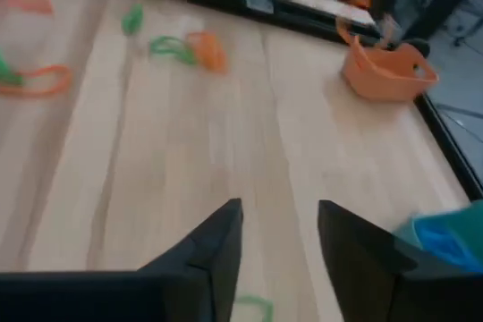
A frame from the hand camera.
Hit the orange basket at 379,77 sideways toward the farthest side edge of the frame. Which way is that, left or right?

Left

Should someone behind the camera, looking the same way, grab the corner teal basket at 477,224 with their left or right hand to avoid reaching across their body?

Right

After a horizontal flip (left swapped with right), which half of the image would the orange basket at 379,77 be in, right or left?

Left

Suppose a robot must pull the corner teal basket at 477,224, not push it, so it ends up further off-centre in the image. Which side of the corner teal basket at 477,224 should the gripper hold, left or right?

Right

